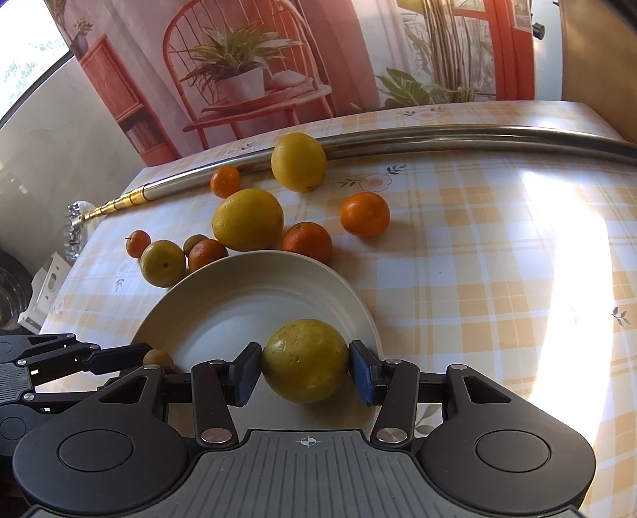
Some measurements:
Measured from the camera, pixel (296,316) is 20 centimeters away.
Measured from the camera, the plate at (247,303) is 22 centimeters away.
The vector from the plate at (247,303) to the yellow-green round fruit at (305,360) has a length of 11 centimeters.
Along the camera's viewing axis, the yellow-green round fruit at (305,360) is 12 centimeters out.
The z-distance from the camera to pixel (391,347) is 17 centimeters.
